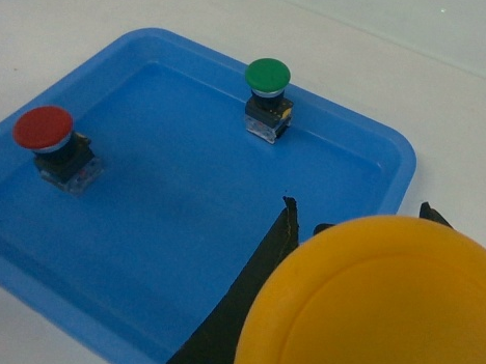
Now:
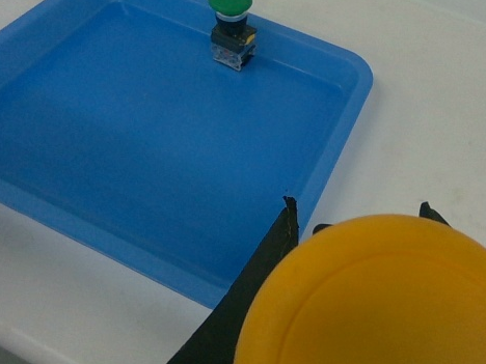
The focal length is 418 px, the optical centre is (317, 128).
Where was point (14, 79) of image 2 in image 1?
hidden
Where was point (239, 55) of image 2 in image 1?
[273, 129]
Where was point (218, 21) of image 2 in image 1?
[254, 95]
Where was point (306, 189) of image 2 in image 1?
hidden
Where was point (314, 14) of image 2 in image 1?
[354, 79]
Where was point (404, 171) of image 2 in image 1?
hidden
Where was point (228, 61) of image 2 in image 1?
[262, 133]
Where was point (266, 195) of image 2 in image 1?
hidden
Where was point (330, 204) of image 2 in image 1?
hidden
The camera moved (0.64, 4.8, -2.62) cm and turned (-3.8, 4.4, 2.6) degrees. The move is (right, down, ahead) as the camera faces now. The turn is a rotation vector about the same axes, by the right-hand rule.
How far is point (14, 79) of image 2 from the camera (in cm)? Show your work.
Same point in image 1: hidden, so can't triangulate
Depth by eye ≈ 37.9 cm
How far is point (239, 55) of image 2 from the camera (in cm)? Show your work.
Same point in image 1: (273, 129)
Lens distortion: small
Without the rotation = (273, 129) rotated by (3.8, -4.4, -2.6) degrees = (240, 104)
Parallax in y = 104 - 55 = 49 px
Pixels from centre = 104 - 128 = -24 px
Depth = (focal length × move down - pixels from centre × move ahead) / parallax = (418 × 4.8 - (-24) × (-2.62)) / 49 = (2006.4 - 62.88) / 49 = 1943.52 / 49 = 39.7 cm
